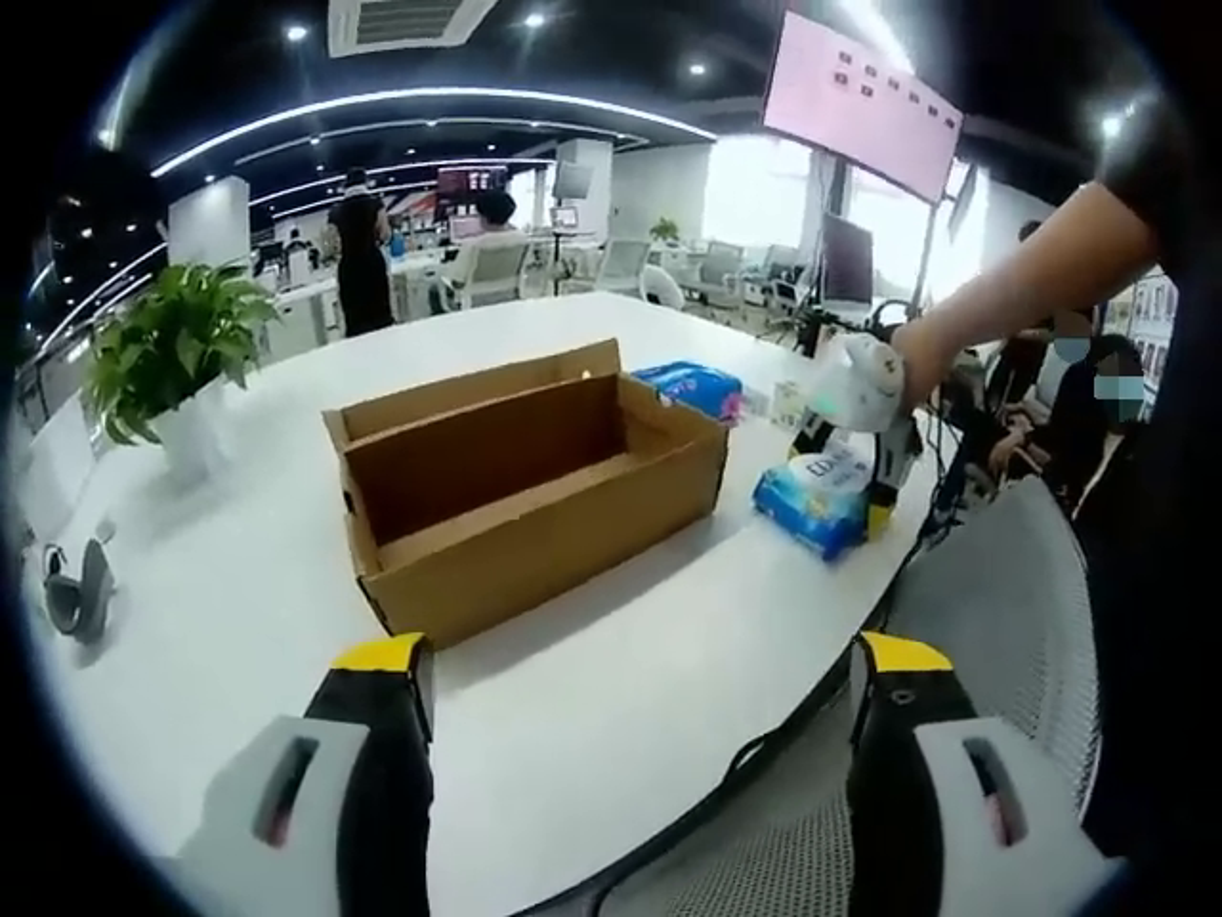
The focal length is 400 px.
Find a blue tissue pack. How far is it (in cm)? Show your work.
Position in the image: (692, 386)
Edges: (648, 367), (739, 403)
Span in the image = sqrt((739 - 648)^2 + (403 - 367)^2) = 98 px
Physical span: about 12.8 cm
Depth = focal length * physical span / span in the image = 400 * 12.8 / 98 = 52.2 cm
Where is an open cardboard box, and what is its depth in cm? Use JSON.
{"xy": [526, 488], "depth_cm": 38.6}
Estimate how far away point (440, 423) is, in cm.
31.4
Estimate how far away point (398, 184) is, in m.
4.31
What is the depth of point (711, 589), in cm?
30.0
